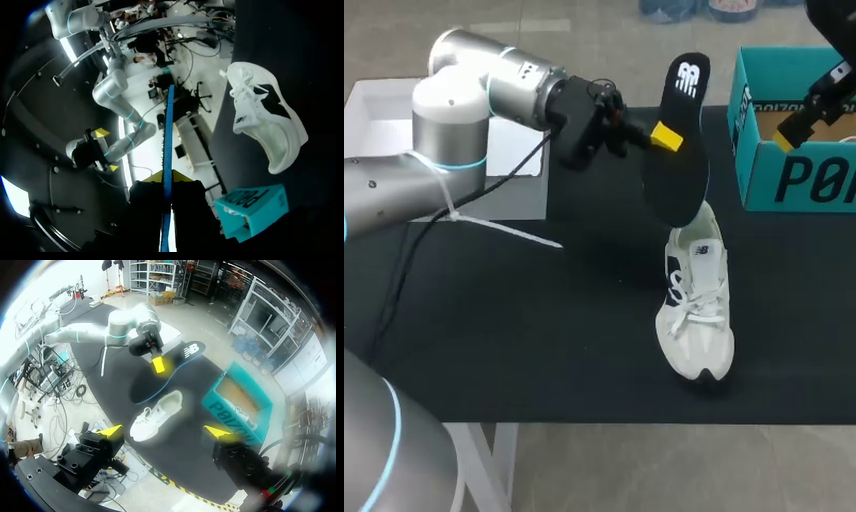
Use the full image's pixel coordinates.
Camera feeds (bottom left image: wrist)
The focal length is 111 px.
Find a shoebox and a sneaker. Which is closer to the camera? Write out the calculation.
Shoebox: pixel (239, 402), depth ≈ 58.1 cm
Sneaker: pixel (158, 414), depth ≈ 39.4 cm
Comparison: 39.4 < 58.1
Closer: sneaker
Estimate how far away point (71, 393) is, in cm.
126.9
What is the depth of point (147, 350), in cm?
34.1
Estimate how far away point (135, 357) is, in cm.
67.3
